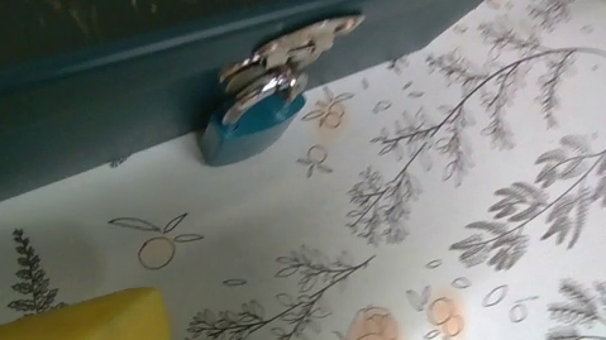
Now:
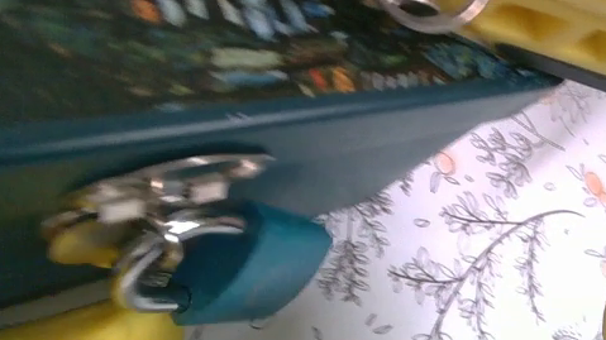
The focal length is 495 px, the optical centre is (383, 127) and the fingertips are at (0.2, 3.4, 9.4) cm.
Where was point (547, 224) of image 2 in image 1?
[577, 57]
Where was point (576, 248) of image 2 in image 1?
[601, 82]
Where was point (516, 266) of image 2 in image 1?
[540, 81]
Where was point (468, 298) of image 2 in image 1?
[491, 93]
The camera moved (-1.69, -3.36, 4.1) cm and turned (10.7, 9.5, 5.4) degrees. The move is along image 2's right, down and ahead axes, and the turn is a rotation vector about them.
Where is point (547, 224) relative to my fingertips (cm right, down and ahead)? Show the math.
Match in image 1: (577, 57)
Lens distortion: small
Without the rotation = (577, 57) rotated by (-10.7, -9.5, -5.4) degrees = (483, 138)
Shift in y = 138 − 224 = -86 px
Pixels from centre = 138 − 127 = 11 px
Depth = (focal length × move down − pixels from centre × move ahead) ÷ shift = (495 × (-3.36) − 11 × 4.1) ÷ (-86) = (-1663.2 − 45.1) ÷ (-86) = -1708.3 ÷ (-86) = 19.9 cm
Right of the camera = (x − centre x) × depth ÷ focal length = (547 − 383) × 19.9 ÷ 495 = 6.6 cm
Down from the camera = (y − centre y) × depth ÷ focal length = (224 − 127) × 19.9 ÷ 495 = 3.9 cm
From the fingertips = (right, down, depth) − fingertips = (6.6, 3.9, 19.9) − (0.2, 3.4, 9.4) = (6.4, 0.5, 10.5) cm
Between the fingers? no
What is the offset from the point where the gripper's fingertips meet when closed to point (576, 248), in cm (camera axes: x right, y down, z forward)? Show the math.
Match in image 1: (601, 82)
Lens distortion: small
Without the rotation = (601, 82) rotated by (-10.7, -9.5, -5.4) degrees = (508, 159)
Shift in y = 159 − 248 = -89 px
Pixels from centre = 159 − 127 = 32 px
Depth = (focal length × move down − pixels from centre × move ahead) ÷ shift = (495 × (-3.36) − 32 × 4.1) ÷ (-89) = (-1663.2 − 131.2) ÷ (-89) = -1794.4 ÷ (-89) = 20.2 cm
Right of the camera = (x − centre x) × depth ÷ focal length = (576 − 383) × 20.2 ÷ 495 = 7.9 cm
Down from the camera = (y − centre y) × depth ÷ focal length = (248 − 127) × 20.2 ÷ 495 = 4.9 cm
From the fingertips = (right, down, depth) − fingertips = (7.9, 4.9, 20.2) − (0.2, 3.4, 9.4) = (7.7, 1.5, 10.8) cm
Between the fingers? no
